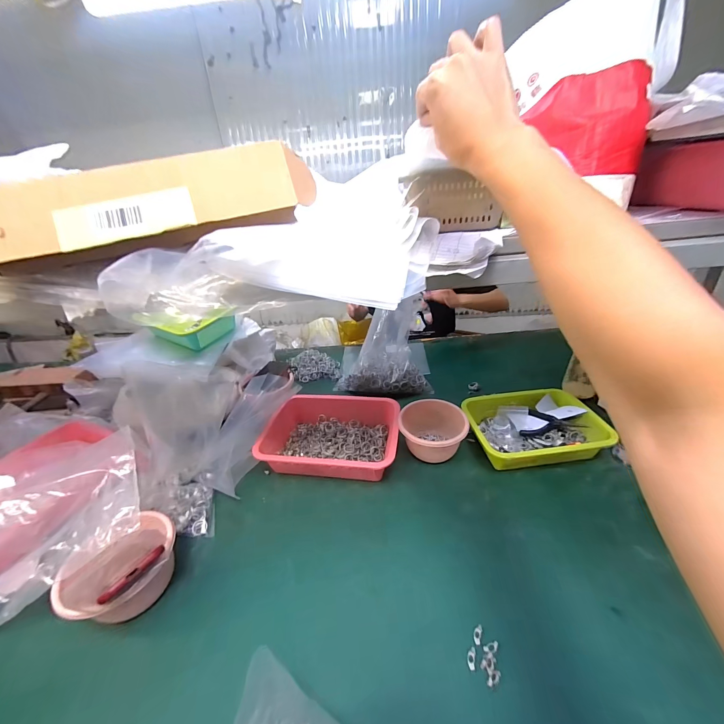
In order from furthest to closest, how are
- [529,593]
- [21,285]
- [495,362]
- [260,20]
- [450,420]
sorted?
1. [260,20]
2. [495,362]
3. [450,420]
4. [529,593]
5. [21,285]

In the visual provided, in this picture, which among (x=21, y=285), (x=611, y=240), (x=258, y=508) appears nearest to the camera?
(x=611, y=240)

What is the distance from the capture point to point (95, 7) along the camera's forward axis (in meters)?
0.653

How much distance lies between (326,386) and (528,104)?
79.9 centimetres

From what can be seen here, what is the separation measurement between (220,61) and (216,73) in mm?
58

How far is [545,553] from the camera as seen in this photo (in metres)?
0.498

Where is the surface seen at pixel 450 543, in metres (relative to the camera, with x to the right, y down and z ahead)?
(0.154, 0.316, 0.544)

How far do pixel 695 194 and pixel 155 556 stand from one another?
921 mm

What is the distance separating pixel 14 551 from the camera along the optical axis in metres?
0.525

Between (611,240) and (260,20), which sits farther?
(260,20)

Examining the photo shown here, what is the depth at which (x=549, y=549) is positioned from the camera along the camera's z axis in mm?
501

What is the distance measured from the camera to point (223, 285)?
1.172 ft

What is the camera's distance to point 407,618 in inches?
18.74

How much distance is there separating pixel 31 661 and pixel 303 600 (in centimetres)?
40.0

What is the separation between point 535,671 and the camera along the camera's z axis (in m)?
0.398

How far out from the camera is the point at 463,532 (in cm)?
55.6

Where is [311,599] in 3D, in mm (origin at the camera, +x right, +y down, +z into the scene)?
(-81, 378, 497)

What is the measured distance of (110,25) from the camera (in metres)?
1.462

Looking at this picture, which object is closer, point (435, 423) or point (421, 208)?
point (421, 208)

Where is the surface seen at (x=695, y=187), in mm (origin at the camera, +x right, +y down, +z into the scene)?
(466, -243, 436)

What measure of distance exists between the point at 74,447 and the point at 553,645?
0.916m

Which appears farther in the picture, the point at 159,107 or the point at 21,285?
the point at 159,107

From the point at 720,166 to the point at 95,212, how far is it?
0.756 m
